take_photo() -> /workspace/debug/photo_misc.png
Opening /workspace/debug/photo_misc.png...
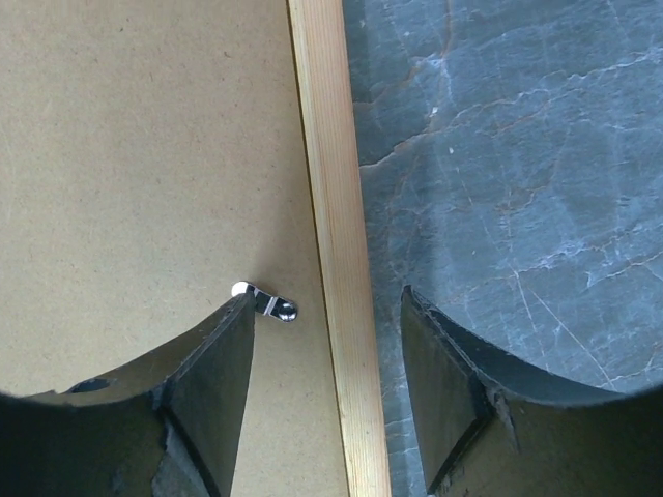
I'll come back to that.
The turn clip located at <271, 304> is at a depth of 6.4 inches.
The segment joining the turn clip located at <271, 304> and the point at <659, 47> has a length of 6.2 inches.
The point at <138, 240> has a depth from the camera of 6.2 inches.
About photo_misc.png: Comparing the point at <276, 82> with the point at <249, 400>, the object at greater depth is the point at <249, 400>.
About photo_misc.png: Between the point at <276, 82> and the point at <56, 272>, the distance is 4.1 inches.
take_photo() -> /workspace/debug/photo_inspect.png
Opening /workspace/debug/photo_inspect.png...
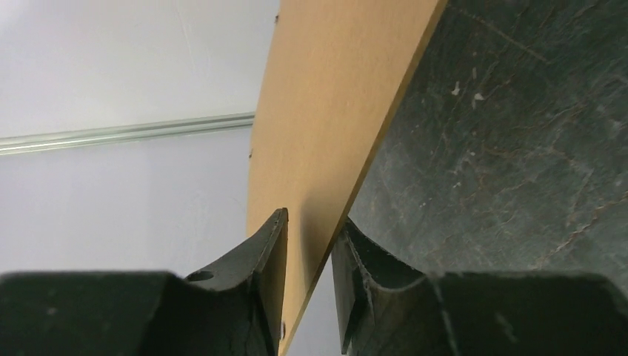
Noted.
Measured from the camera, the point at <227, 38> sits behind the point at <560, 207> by 17.6 inches.
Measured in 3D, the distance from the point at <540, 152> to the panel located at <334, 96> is 5.3 inches.
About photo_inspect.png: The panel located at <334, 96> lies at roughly 5.5 inches from the camera.
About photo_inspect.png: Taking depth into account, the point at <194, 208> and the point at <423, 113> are 24.6 inches apart.
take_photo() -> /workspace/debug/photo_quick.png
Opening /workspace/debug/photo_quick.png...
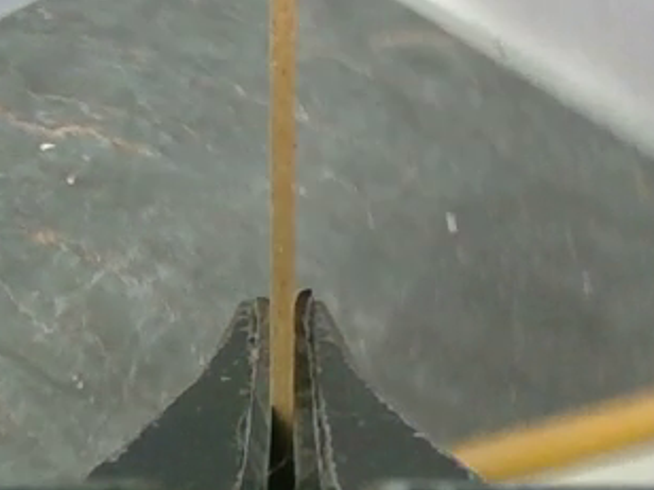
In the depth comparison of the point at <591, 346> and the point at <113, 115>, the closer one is the point at <591, 346>.
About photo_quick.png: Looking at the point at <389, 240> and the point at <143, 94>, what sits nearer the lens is the point at <389, 240>.
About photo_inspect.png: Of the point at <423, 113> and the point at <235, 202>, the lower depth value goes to the point at <423, 113>.
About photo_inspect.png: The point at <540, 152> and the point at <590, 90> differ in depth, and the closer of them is the point at <590, 90>.
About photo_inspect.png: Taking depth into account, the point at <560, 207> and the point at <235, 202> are 27.3 inches apart.
